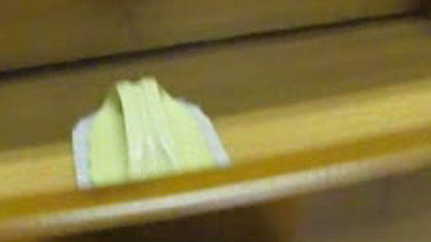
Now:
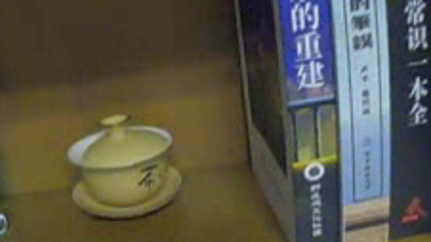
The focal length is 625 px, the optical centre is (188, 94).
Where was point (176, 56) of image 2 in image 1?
out of view
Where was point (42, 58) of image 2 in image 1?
out of view
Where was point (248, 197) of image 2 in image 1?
out of view
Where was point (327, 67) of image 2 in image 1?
out of view
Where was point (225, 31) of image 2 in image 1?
out of view
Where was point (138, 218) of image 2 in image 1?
out of view
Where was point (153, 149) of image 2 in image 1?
out of view
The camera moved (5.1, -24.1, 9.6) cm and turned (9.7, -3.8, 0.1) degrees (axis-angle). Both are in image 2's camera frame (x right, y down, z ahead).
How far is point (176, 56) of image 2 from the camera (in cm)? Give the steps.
Match in image 1: out of view, so can't triangulate
Depth ≈ 56.6 cm
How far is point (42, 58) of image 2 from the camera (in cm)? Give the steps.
Match in image 1: out of view, so can't triangulate
Depth ≈ 55.4 cm
